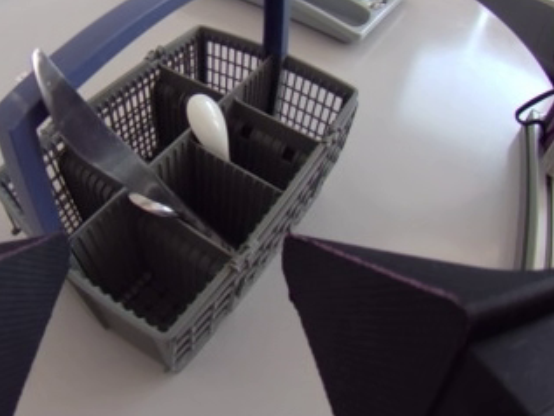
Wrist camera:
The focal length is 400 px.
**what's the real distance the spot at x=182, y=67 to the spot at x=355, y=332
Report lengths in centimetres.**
Looks like 29.1 centimetres.

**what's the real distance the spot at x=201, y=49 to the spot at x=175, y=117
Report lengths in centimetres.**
Looks like 6.7 centimetres.

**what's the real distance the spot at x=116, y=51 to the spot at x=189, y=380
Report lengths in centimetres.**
Looks like 22.6 centimetres.

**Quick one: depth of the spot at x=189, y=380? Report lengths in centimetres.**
26.4 centimetres from the camera.

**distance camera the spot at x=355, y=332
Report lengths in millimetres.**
It's about 78 millimetres away.

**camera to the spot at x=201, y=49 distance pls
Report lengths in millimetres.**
319 millimetres, roughly.

